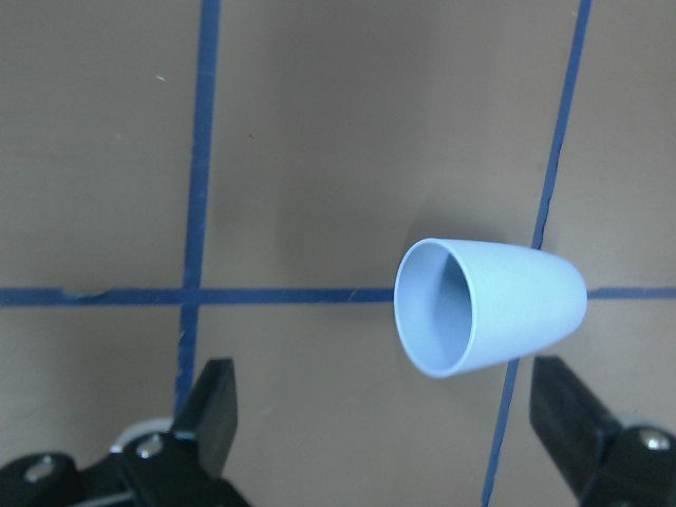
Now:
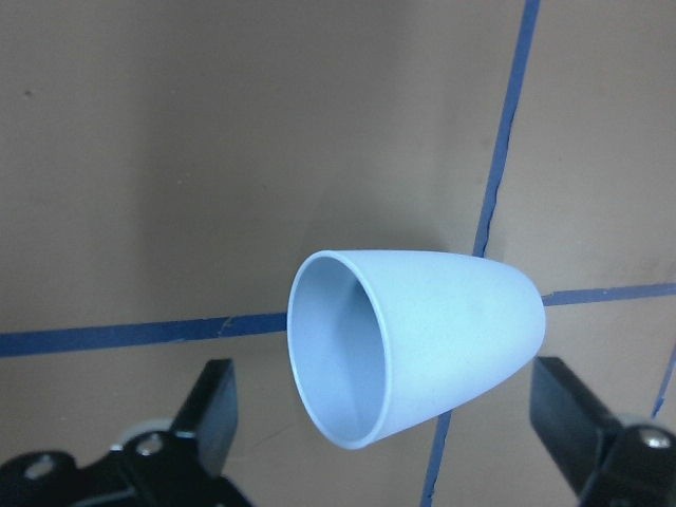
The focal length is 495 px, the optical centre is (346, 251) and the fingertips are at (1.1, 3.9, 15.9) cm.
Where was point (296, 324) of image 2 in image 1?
[401, 292]
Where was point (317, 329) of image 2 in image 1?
[416, 296]
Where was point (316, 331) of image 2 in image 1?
[415, 298]
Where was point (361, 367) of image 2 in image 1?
[448, 321]
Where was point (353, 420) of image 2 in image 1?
[443, 356]
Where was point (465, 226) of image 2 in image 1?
[524, 230]
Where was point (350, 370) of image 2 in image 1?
[439, 325]
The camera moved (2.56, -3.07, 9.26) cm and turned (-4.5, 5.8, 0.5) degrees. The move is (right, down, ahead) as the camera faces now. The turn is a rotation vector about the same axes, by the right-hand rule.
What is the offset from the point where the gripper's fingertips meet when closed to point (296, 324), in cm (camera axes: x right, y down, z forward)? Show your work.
In image 1: (401, 292)
Lens distortion: small
With the camera's turn undone = (401, 292) rotated by (4.5, -5.8, -0.5) degrees = (351, 253)
Shift in y = 253 - 324 = -71 px
Pixels from centre = 253 - 251 = 2 px
Depth = (focal length * move down - pixels from centre * move ahead) / shift = (495 * (-3.07) - 2 * 9.26) / (-71) = (-1519.65 - 18.52) / (-71) = -1538.17 / (-71) = 21.7 cm
Right of the camera = (x - centre x) * depth / focal length = (296 - 346) * 21.7 / 495 = -2.2 cm
Down from the camera = (y - centre y) * depth / focal length = (324 - 251) * 21.7 / 495 = 3.2 cm
From the fingertips = (right, down, depth) - fingertips = (-2.2, 3.2, 21.7) - (1.1, 3.9, 15.9) = (-3.3, -0.7, 5.8) cm
Between the fingers? no
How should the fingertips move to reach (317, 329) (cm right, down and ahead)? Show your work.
In image 1: (416, 296)
Lens distortion: small
With the camera's turn undone = (416, 296) rotated by (4.5, -5.8, -0.5) degrees = (365, 256)
Shift in y = 256 - 329 = -73 px
Pixels from centre = 256 - 251 = 5 px
Depth = (focal length * move down - pixels from centre * move ahead) / shift = (495 * (-3.07) - 5 * 9.26) / (-73) = (-1519.65 - 46.3) / (-73) = -1565.95 / (-73) = 21.5 cm
Right of the camera = (x - centre x) * depth / focal length = (317 - 346) * 21.5 / 495 = -1.3 cm
Down from the camera = (y - centre y) * depth / focal length = (329 - 251) * 21.5 / 495 = 3.4 cm
From the fingertips = (right, down, depth) - fingertips = (-1.3, 3.4, 21.5) - (1.1, 3.9, 15.9) = (-2.4, -0.5, 5.6) cm
Between the fingers? no
